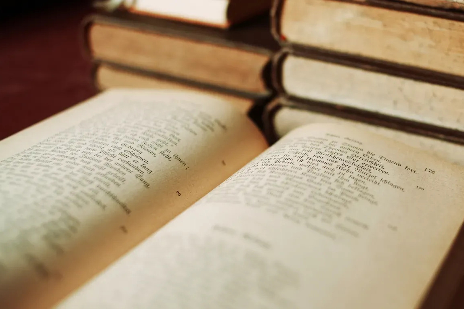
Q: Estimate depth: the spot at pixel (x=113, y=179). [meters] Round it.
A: ~0.34 m
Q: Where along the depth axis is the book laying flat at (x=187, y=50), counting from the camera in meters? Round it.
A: ~0.46 m
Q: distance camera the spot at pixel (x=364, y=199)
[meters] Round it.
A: ~0.33 m
